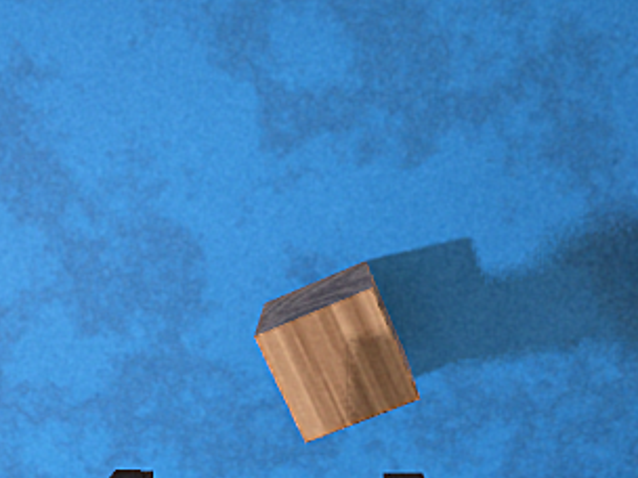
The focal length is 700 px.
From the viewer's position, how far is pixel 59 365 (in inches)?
8.40

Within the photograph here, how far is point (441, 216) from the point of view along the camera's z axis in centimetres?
20.5

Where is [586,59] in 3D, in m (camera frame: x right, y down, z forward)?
(0.071, -0.046, 0.197)

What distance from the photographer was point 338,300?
17.6 cm

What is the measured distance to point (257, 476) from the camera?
0.220 m

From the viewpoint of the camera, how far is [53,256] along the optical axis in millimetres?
207

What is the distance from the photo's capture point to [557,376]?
21.3 cm

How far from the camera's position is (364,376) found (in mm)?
179

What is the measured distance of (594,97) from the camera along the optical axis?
19.9cm
